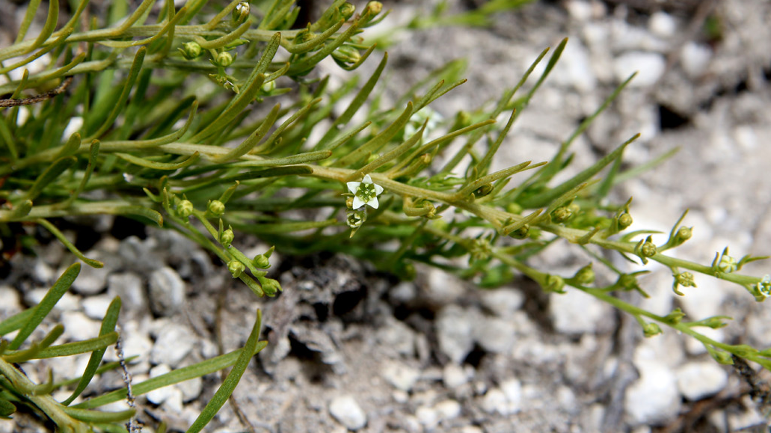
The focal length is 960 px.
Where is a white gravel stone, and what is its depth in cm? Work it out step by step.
Location: (653, 395)
Endpoints: (646, 424), (660, 363)
Size in pixels = sqrt((660 - 646)^2 + (424 - 363)^2) = 63 px
Real size: about 1.0 cm
Depth = focal length * real size / size in pixels = 960 * 1.0 / 63 = 15.2 cm
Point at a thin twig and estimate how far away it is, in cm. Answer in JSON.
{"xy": [12, 102], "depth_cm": 12.0}
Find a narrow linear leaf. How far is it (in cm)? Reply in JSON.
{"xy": [221, 389], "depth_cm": 11.4}
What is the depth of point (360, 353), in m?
0.156
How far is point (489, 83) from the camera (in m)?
0.180
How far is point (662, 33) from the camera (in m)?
0.187
